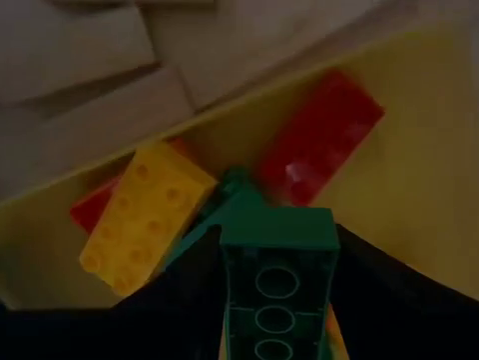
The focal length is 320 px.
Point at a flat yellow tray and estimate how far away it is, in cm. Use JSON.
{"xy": [425, 150], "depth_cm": 18.8}
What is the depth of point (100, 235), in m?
0.141
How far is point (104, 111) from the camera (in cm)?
15.6
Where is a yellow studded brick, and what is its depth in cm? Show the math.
Location: (147, 214)
Edge pixels: (112, 193), (177, 238)
Apparent size = √((177 - 112)² + (238 - 193)²) = 79 px
True size ≈ 3.4 cm
Distance from the camera = focal length · true size / apparent size = 320 · 3.4 / 79 = 13.8 cm
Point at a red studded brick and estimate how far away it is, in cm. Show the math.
Location: (320, 124)
Edge pixels: (272, 193), (360, 87)
Apparent size = √((360 - 272)² + (193 - 87)²) = 138 px
True size ≈ 6.6 cm
Distance from the camera = focal length · true size / apparent size = 320 · 6.6 / 138 = 15.3 cm
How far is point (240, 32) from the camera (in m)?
0.157
